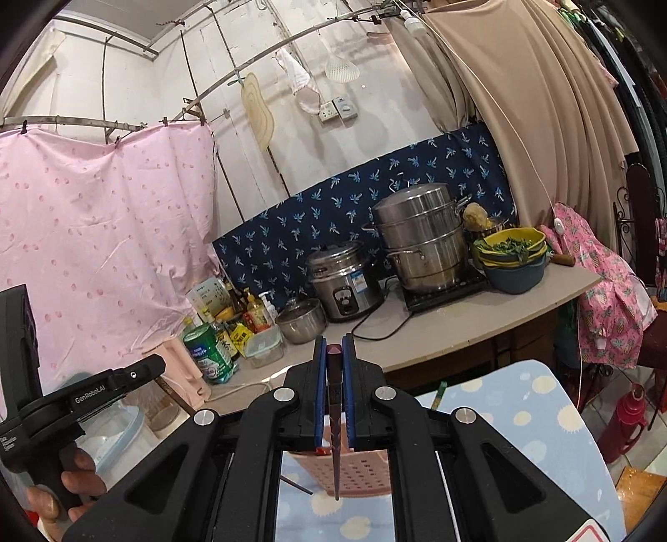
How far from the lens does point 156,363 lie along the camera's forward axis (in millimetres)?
175

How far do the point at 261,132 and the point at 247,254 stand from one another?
0.596 meters

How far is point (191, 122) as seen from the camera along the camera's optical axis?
99.3 centimetres

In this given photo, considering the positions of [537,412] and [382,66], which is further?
[382,66]

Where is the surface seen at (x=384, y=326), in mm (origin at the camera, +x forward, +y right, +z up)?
(816, 158, -149)

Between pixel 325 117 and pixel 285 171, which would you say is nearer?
pixel 325 117

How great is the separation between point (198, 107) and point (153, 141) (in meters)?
0.408

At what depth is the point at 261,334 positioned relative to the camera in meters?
0.977

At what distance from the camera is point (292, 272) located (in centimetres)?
125.2

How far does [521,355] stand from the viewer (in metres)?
0.682

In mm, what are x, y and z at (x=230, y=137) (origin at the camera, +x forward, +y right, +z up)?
(1146, -556, 763)

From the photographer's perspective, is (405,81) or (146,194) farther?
(405,81)

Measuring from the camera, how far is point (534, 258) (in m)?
0.554

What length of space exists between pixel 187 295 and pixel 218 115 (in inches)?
38.62

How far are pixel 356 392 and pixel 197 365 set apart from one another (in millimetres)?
935

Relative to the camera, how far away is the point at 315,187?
1072mm

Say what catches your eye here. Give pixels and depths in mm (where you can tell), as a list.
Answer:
- chopstick (335, 437)
- holder (358, 475): 303 mm

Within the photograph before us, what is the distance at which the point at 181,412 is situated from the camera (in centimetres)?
57.0
